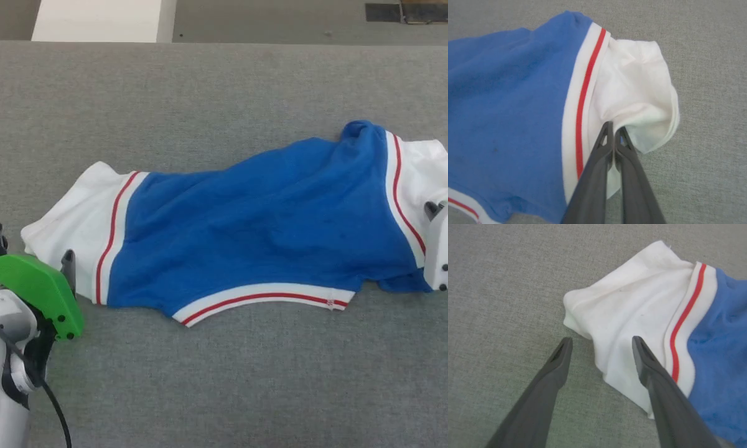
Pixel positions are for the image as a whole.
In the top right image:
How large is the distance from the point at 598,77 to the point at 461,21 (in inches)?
8.74

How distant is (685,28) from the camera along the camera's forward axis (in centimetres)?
16.8

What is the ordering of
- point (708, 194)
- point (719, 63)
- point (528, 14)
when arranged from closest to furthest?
1. point (708, 194)
2. point (719, 63)
3. point (528, 14)

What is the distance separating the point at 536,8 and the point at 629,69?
15.9 cm

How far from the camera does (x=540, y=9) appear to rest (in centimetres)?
19.9

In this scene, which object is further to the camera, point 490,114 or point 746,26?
point 746,26

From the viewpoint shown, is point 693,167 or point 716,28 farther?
point 716,28

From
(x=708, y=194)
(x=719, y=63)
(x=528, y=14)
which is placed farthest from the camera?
(x=528, y=14)

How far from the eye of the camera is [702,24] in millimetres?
168

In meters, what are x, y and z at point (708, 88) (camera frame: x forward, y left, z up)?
(0.142, -0.108, 0.023)

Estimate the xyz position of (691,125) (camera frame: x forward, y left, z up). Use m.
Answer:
(0.133, -0.085, -0.012)

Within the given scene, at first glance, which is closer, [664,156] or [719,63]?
[664,156]

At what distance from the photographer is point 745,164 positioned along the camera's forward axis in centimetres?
11.9

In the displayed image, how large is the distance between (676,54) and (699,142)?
9.3cm

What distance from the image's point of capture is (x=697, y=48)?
0.517ft

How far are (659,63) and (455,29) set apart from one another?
0.859 feet

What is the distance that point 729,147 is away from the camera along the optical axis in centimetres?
12.4

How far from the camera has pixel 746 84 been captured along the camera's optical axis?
0.458 ft

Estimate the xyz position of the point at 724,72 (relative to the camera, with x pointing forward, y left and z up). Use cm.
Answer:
(14.6, -13.0, 4.1)

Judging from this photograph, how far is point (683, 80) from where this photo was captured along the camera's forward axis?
14.7 centimetres

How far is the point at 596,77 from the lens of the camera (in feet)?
0.425

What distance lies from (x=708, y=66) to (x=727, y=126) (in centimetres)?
6.3
